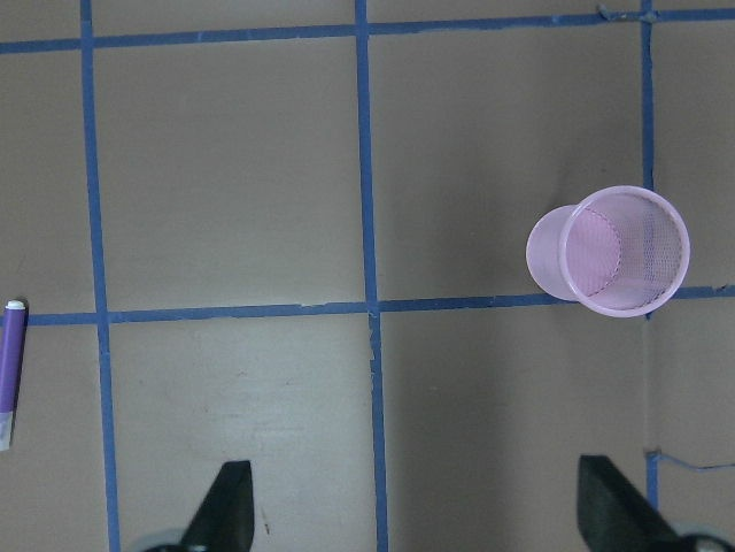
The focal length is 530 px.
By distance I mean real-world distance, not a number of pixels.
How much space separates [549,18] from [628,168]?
146 millimetres

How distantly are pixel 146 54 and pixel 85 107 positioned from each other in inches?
2.78

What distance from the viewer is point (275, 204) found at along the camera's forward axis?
466mm

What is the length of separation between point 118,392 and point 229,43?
32.2cm

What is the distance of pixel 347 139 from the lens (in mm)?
463

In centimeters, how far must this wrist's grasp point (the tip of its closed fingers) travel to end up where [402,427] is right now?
32.1

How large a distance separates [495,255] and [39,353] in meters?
0.413

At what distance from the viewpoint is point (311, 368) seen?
1.546 feet

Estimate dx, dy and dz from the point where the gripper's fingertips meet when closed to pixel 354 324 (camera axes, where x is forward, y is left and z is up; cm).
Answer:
(30.9, 2.7, 1.6)

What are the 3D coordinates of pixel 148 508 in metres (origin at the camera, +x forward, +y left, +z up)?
(0.478, 0.199, -0.207)

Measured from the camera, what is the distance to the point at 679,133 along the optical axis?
1.509 feet

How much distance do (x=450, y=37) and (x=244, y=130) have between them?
196mm

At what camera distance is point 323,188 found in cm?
46.5

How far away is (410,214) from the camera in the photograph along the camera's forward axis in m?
0.465

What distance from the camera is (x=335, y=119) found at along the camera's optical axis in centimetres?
46.3

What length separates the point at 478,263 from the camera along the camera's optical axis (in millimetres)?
466

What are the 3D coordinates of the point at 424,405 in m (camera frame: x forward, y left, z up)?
(0.471, -0.048, -0.112)

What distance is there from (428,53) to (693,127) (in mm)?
237

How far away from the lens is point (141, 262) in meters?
0.470

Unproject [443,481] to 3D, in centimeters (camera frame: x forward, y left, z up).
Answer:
(47.3, -6.5, -18.0)

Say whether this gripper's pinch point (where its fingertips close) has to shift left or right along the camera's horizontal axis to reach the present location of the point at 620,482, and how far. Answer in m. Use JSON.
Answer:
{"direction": "right", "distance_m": 0.047}

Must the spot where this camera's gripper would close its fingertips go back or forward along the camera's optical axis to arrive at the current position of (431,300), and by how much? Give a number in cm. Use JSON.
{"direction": "forward", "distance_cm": 30.7}
